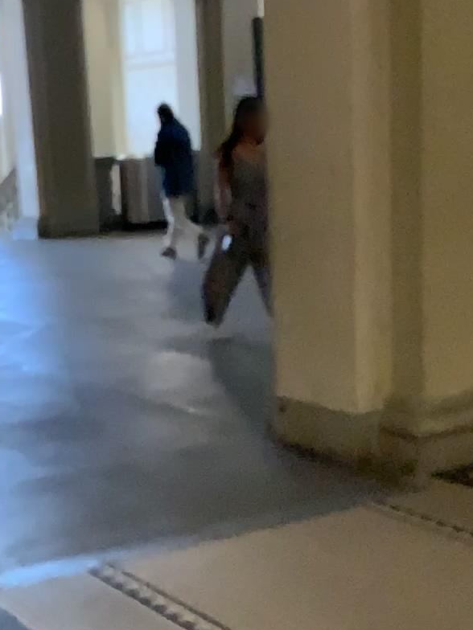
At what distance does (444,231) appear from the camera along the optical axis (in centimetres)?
510

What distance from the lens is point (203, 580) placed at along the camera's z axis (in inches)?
155

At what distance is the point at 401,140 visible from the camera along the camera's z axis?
16.7ft

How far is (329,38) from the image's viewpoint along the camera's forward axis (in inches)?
203

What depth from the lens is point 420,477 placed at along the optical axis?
16.1 feet
